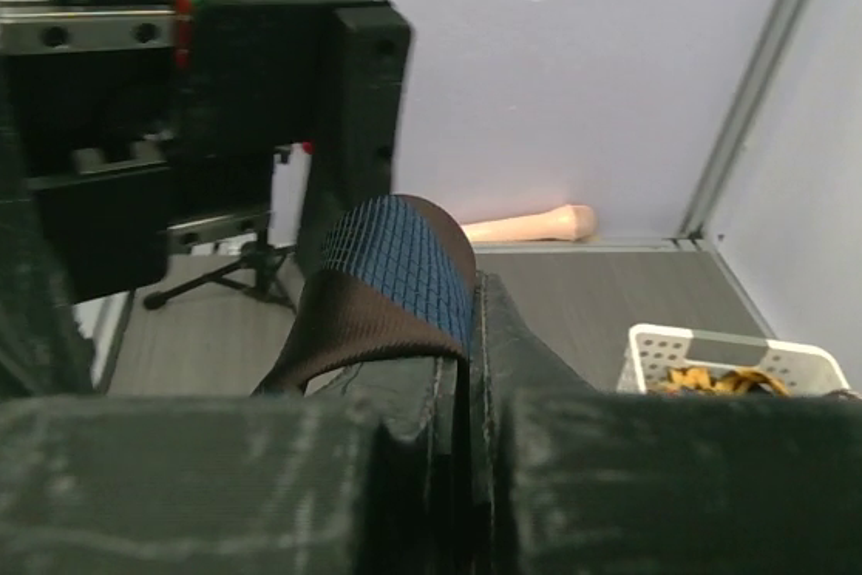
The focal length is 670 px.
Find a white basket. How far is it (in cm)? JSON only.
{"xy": [665, 350], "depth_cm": 65.7}
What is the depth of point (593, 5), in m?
0.744
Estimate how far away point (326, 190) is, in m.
0.207
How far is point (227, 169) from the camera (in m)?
0.210
